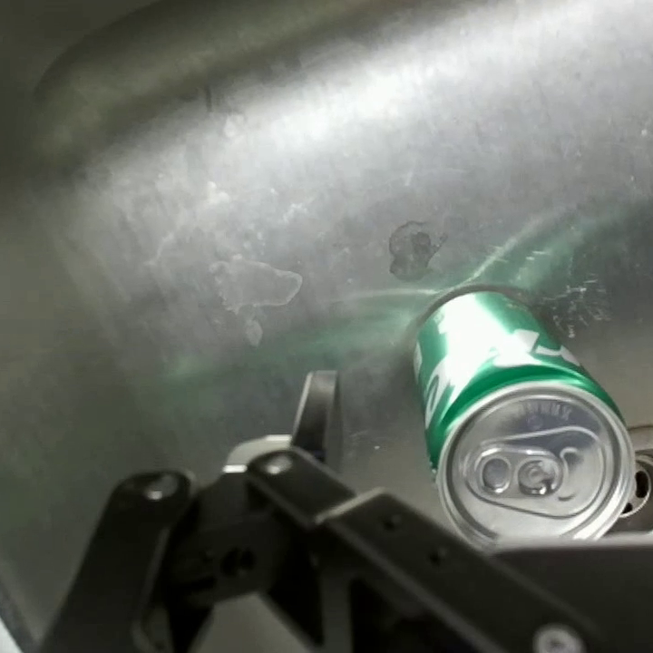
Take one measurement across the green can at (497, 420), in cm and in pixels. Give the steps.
True span ≈ 5.3 cm
Endpoints: (425, 432), (613, 402)
Span in pixels = sqrt((613 - 425)^2 + (432 - 402)^2) = 190 px
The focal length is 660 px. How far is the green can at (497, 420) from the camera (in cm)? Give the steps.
Depth = focal length * true span / span in pixels = 660 * 5.3 / 190 = 18.4 cm
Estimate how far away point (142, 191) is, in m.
0.256
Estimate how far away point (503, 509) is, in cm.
18.3
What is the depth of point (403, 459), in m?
0.293
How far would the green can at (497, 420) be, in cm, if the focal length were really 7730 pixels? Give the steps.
Depth = focal length * true span / span in pixels = 7730 * 5.3 / 190 = 215.6 cm
